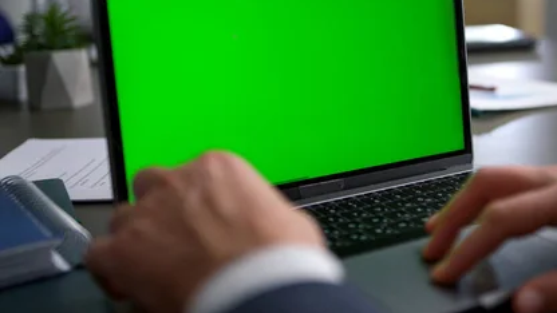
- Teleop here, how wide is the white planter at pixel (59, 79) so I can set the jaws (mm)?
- Best guess: 77 millimeters.
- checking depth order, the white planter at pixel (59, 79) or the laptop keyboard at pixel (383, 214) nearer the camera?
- the laptop keyboard
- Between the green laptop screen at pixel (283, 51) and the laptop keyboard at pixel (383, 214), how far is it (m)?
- Around 0.153 meters, point to point.
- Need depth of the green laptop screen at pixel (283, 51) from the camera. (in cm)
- Maybe 86.9 centimeters.
